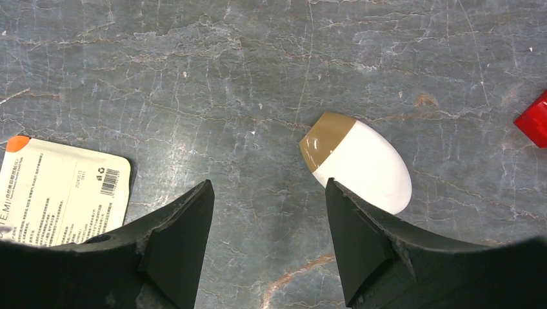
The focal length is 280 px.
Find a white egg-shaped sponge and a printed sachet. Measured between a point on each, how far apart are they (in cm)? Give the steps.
White egg-shaped sponge: at (361, 161), depth ≈ 21.7 cm
Printed sachet: at (60, 194), depth ≈ 23.8 cm
Offset across the image ≈ 25.3 cm
Depth offset = 23.8 − 21.7 = 2.1 cm
Total distance = √(offset across the image² + depth offset²) = √(25.3² + 2.1²) = 25.4 cm
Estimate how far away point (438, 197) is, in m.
0.24
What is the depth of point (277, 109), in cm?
24.4
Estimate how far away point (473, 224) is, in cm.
23.7
